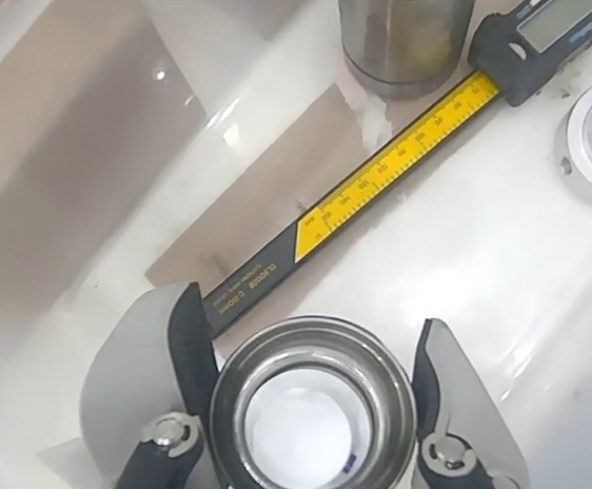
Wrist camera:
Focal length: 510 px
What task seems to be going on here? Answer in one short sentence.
The gripper seems to be grasping or placing a round metal part.
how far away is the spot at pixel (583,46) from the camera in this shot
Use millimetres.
About 209mm
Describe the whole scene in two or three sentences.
A gripper with grey and black fingers is around a round, hollow metal part at the bottom of the view. Behind it, a black caliper with a yellow scale lies diagonally across a shiny white surface with brownish patches. A metal cylinder stands near the top, and part of another round metallic object shows at the right edge.
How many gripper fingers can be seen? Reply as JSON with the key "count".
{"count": 2}
